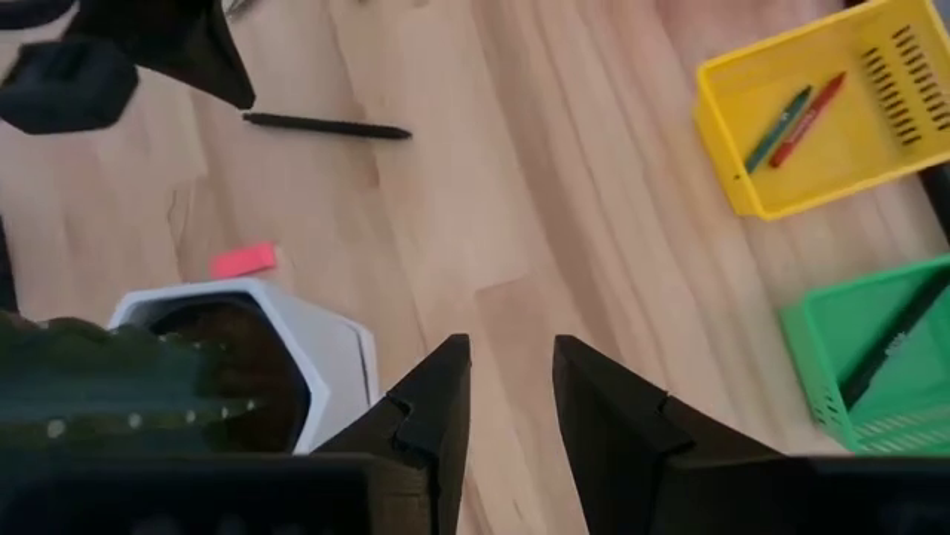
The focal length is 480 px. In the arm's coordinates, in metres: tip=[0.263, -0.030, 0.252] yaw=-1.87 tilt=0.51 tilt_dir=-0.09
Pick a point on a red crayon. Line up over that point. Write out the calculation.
Red crayon: pixel (829, 89)
Spot straight below the gripper: (526, 343)
Offset right in the picture ≈ 0.229 m
Offset up in the picture ≈ 0.189 m
Picture right, in the arm's axes = (cos(yaw), sin(yaw)) = (cos(-1.87), sin(-1.87)) = (-0.295, -0.956)
Picture up, in the arm's axes = (-sin(yaw), cos(yaw)) = (0.956, -0.295)
Move = offset right × picture right + offset up × picture up = 0.229 × (-0.295, -0.956) + 0.189 × (0.956, -0.295) = (0.113, -0.275) m
Goal = tip + move = (0.263, -0.030) + (0.113, -0.275) = (0.376, -0.305) m
Distance to move = √(0.113² + (-0.275)²) = 0.297 m
Lined up before moving (within 0.02 m)? 0.297 ≥ 0.02, so no
